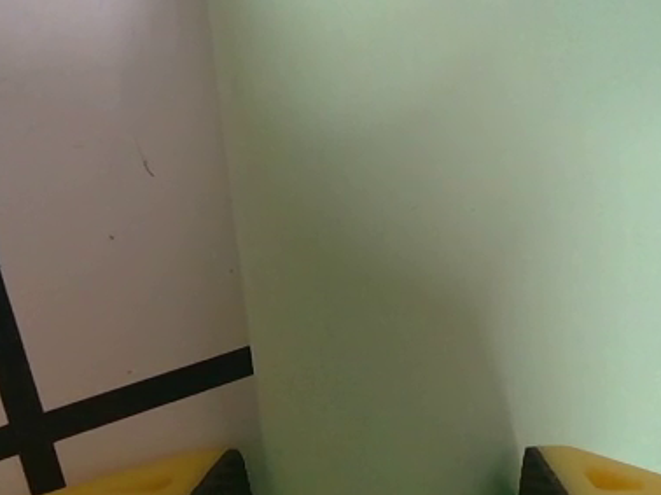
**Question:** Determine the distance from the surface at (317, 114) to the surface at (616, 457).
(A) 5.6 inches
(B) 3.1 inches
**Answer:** (B) 3.1 inches

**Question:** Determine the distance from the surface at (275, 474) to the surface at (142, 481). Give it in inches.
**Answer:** 0.7 inches

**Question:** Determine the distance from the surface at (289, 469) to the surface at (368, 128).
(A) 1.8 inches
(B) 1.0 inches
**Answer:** (A) 1.8 inches

